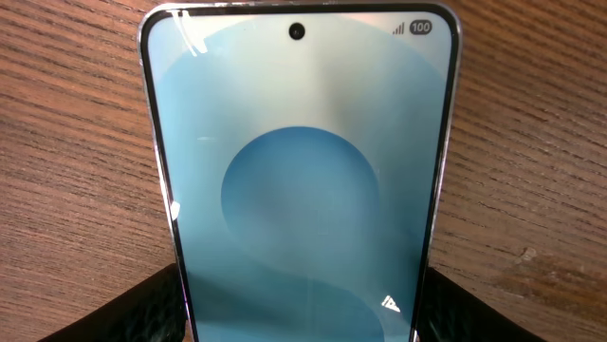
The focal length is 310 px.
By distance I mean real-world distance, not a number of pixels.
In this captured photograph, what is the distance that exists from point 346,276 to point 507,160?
5.5 centimetres

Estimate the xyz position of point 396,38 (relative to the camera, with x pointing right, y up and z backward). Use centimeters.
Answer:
(2.0, 2.8, -6.5)

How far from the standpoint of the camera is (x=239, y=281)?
85mm

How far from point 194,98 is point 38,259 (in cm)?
7.8

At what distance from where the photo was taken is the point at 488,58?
0.076 m

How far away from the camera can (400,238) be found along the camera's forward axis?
8.2 centimetres

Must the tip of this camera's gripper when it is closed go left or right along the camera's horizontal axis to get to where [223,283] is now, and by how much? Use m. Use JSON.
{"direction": "left", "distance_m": 0.021}

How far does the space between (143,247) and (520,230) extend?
0.377ft

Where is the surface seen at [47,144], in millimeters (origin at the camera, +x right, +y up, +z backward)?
(-70, 7, -83)

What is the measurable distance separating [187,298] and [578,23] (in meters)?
0.123

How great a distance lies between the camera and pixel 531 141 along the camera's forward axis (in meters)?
0.083

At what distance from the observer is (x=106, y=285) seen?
0.099 meters

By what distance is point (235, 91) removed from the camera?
0.068 metres

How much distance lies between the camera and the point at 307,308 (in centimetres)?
8.8

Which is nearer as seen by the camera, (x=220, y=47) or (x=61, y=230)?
(x=220, y=47)

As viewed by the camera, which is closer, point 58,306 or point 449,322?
point 449,322

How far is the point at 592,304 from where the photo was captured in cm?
10.1

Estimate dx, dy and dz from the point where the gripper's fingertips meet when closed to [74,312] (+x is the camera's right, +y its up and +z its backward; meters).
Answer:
(-0.076, -0.013, -0.007)

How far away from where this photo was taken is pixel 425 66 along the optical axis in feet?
0.221

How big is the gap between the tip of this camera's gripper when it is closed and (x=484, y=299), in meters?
0.061

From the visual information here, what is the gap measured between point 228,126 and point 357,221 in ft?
0.131

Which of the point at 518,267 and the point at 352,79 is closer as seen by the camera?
the point at 352,79

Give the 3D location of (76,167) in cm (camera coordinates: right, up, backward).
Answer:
(-6.4, 0.1, -8.5)

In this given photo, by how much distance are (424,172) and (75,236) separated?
103mm
